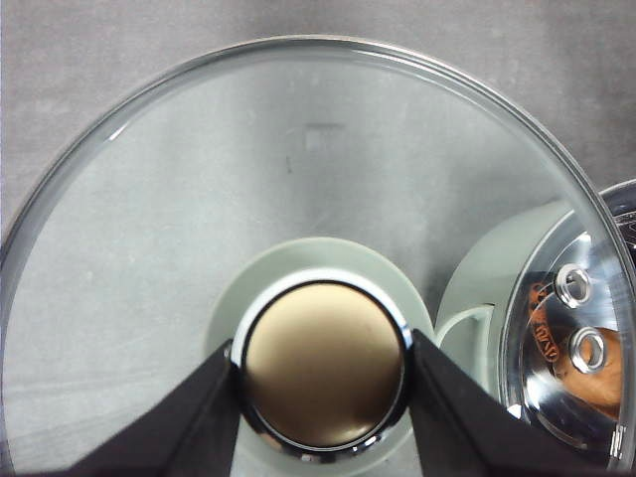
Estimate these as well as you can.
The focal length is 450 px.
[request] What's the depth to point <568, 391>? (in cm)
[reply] 26.2
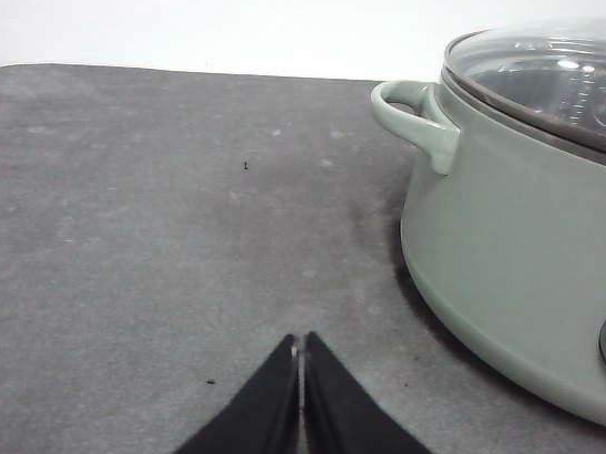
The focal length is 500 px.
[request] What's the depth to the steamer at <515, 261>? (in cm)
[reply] 22.0
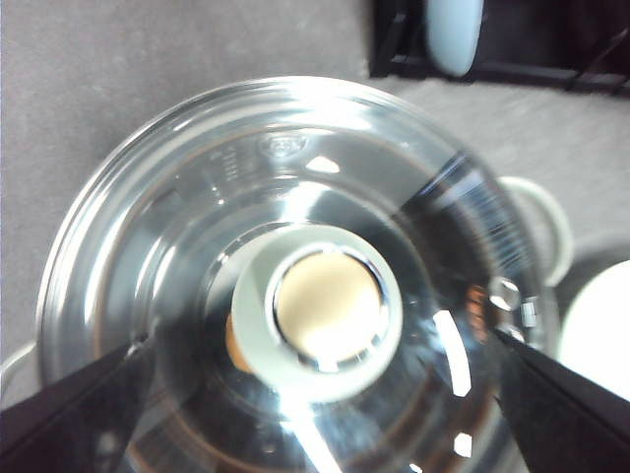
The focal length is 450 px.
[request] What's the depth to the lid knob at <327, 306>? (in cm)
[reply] 16.2
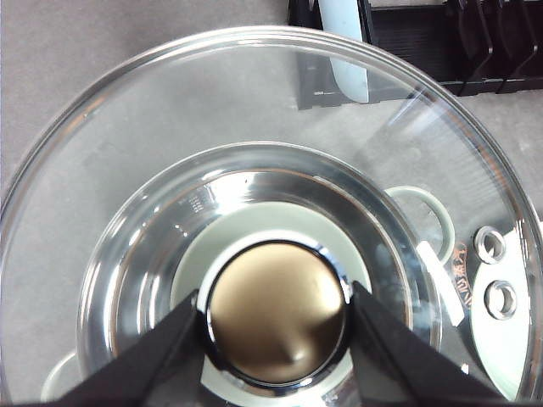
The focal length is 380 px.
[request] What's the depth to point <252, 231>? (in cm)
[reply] 12.1
